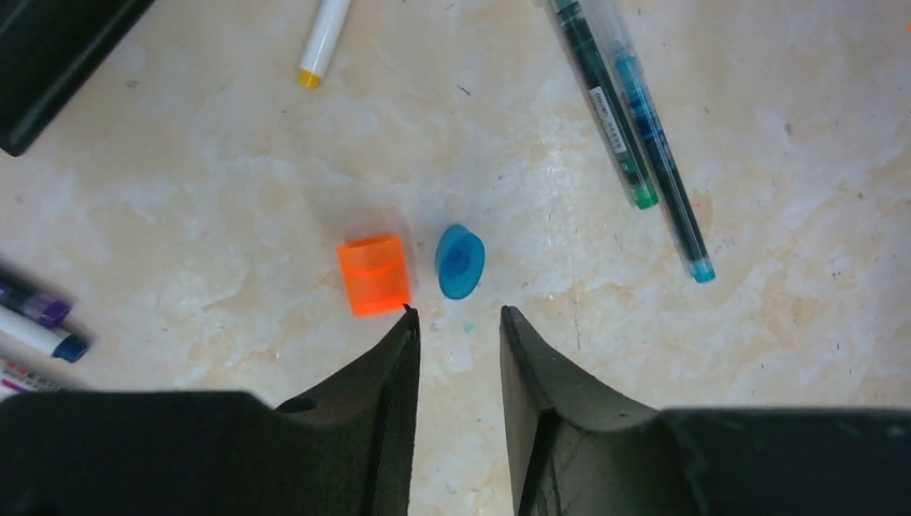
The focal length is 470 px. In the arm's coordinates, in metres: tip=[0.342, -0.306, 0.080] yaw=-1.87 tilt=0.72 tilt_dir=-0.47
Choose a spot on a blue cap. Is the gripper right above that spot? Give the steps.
Blue cap: at (460, 247)
Where the gripper would land: (450, 294)
Error right in the picture ≈ 0.004 m
Error up in the picture ≈ 0.017 m
Picture right, in the arm's axes = (cos(yaw), sin(yaw)) = (cos(-1.87), sin(-1.87)) = (-0.295, -0.956)
Picture up, in the arm's axes = (-sin(yaw), cos(yaw)) = (0.956, -0.295)
Move = error right * picture right + error up * picture up = 0.004 * (-0.295, -0.956) + 0.017 * (0.956, -0.295) = (0.015, -0.009) m
New position = tip + move = (0.342, -0.306) + (0.015, -0.009) = (0.357, -0.315) m
Distance to move = sqrt(0.015^2 + (-0.009)^2) = 0.017 m
Lined up (within 0.02 m)? 0.017 < 0.02, so yes
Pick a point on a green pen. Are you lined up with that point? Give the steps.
Green pen: at (602, 91)
Where the gripper would land: (450, 294)
Error right in the picture ≈ 0.066 m
Error up in the picture ≈ 0.080 m
Picture right, in the arm's axes = (cos(yaw), sin(yaw)) = (cos(-1.87), sin(-1.87)) = (-0.295, -0.956)
Picture up, in the arm's axes = (-sin(yaw), cos(yaw)) = (0.956, -0.295)
Move = error right * picture right + error up * picture up = 0.066 * (-0.295, -0.956) + 0.080 * (0.956, -0.295) = (0.057, -0.087) m
New position = tip + move = (0.342, -0.306) + (0.057, -0.087) = (0.399, -0.393) m
Distance to move = sqrt(0.057^2 + (-0.087)^2) = 0.104 m
Lined up (within 0.02 m)? 0.104 >= 0.02, so no
